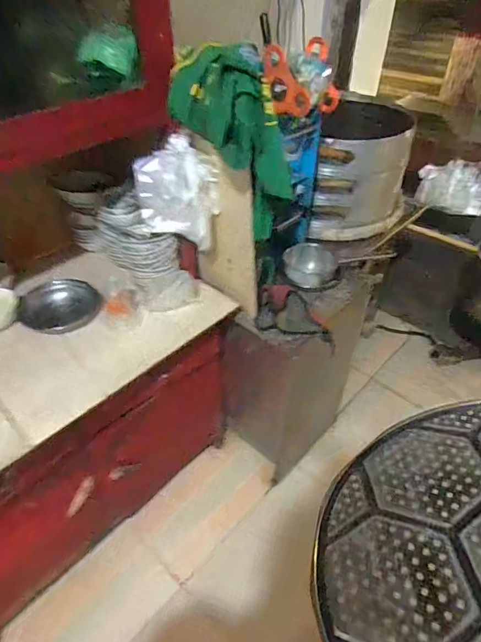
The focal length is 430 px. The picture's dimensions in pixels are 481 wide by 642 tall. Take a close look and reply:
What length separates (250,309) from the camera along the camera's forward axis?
1201 millimetres

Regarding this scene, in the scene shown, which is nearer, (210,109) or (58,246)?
(210,109)

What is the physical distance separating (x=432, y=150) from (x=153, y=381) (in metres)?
1.89

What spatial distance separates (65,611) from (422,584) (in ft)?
4.67

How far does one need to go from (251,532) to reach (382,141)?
1.50 meters

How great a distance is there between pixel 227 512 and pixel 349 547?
3.909 ft

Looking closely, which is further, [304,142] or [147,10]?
[304,142]

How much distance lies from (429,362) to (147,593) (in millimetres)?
1761

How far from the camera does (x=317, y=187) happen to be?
1.49 meters

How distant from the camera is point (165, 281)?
1163mm

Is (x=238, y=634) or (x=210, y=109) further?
(x=238, y=634)

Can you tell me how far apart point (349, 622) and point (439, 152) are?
7.468 feet

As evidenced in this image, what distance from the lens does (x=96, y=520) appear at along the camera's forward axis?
157.1 cm

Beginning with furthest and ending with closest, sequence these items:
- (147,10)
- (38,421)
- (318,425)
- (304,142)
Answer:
(318,425)
(304,142)
(38,421)
(147,10)

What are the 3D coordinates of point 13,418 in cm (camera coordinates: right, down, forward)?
(-48.9, 20.9, 92.6)

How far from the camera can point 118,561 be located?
156.4 centimetres

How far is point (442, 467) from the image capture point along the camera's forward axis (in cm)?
63.8

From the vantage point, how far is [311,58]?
1011mm

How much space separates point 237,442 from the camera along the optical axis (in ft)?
5.62

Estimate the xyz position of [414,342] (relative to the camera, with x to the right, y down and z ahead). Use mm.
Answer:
(970, 121, 2400)

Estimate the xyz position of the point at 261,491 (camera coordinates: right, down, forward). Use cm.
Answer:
(8.3, 67.3, 169.3)

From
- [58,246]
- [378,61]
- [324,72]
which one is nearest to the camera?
[324,72]

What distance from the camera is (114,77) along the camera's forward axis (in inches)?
37.39
